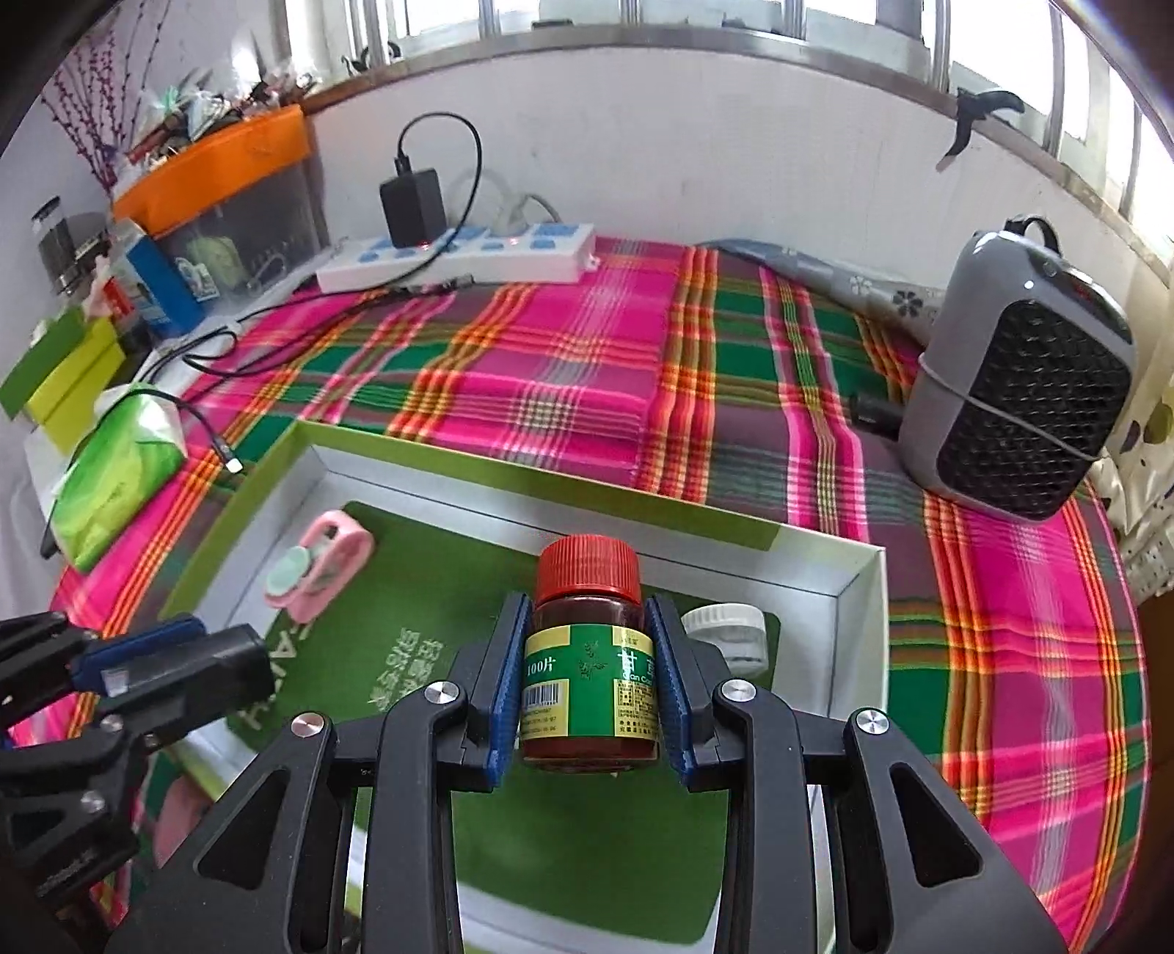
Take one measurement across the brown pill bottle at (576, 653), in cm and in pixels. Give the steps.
Real size ≈ 2.9 cm
Opposite edges: (525, 653), (653, 653)
Apparent size = 653 − 525 = 128 px
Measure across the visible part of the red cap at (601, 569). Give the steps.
Real size ≈ 2.5 cm
Opposite edges: (538, 569), (638, 569)
Apparent size = 638 − 538 = 100 px
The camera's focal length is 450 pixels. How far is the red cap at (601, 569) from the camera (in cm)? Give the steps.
Depth = focal length × real size / apparent size = 450 × 2.5 / 100 = 11.2 cm
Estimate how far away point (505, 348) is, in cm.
25.4
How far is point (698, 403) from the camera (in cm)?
21.7
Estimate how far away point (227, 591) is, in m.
0.14
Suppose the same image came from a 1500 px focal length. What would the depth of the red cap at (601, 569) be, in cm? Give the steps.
Depth = focal length × real size / apparent size = 1500 × 2.5 / 100 = 37.5 cm
